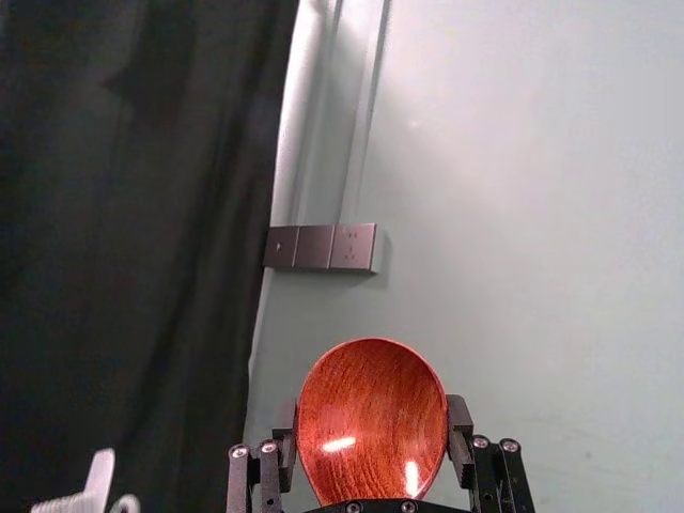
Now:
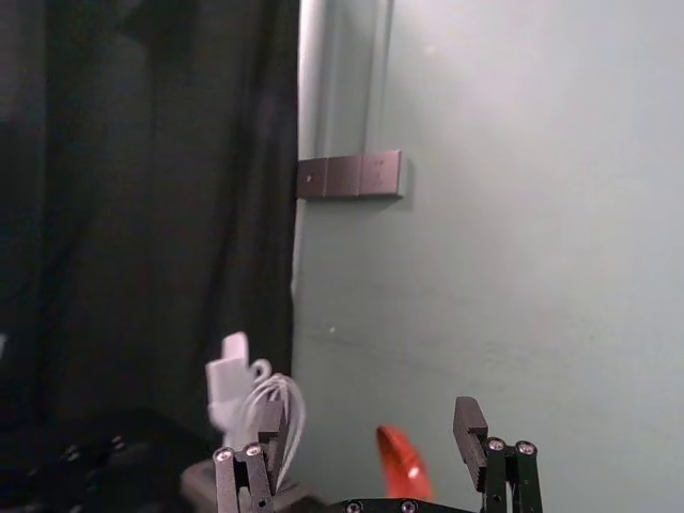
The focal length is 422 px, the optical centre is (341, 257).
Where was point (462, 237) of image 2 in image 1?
[439, 323]
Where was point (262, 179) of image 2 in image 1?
[227, 243]
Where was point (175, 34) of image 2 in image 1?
[150, 89]
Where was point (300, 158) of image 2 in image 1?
[272, 225]
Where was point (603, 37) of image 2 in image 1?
[588, 123]
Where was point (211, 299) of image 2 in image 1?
[152, 374]
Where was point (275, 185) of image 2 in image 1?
[241, 251]
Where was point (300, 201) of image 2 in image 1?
[268, 270]
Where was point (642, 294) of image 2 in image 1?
[644, 405]
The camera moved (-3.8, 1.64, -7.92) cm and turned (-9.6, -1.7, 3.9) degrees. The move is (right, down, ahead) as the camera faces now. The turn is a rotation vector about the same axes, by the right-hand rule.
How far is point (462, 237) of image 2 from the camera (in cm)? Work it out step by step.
In image 1: (439, 323)
Lens distortion: small
Corrected for the turn = (439, 323) rotated by (9.6, 1.7, -3.9) degrees = (453, 245)
Parallax in x = 453 − 462 = -9 px, too small to triangulate
Estimated depth ≈ 76.4 cm
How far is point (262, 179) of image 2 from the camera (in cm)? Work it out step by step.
In image 1: (227, 243)
Lens distortion: small
Corrected for the turn = (227, 243) rotated by (9.6, 1.7, -3.9) degrees = (235, 179)
Parallax in x = 235 − 262 = -27 px
Pixels from centre = 235 − 341 = -106 px
Depth = (focal length × move right − pixels from centre × move ahead) / parallax = (422 × (-3.8) − (-106) × (-7.92)) / (-27) = (-1603.6 − 839.52) / (-27) = -2443.12 / (-27) = 90.5 cm
